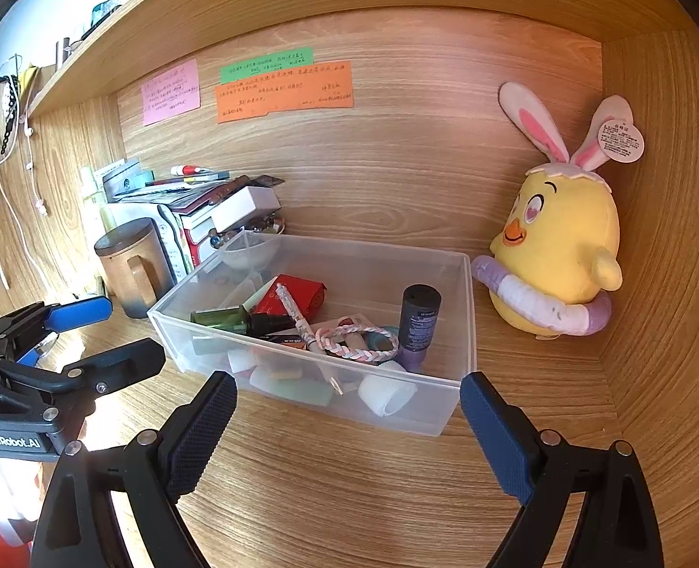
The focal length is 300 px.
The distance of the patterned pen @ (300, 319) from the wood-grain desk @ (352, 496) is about 163 millimeters.
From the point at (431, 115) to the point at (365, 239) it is 194 millimeters.
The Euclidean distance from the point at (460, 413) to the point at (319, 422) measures 115 millimeters.
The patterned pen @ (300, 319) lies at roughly 272 millimeters from the camera.
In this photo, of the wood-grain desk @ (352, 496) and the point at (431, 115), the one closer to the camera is the wood-grain desk @ (352, 496).
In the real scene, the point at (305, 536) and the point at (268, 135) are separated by 444 millimeters, point to point.
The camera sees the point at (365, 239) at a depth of 416 millimeters.
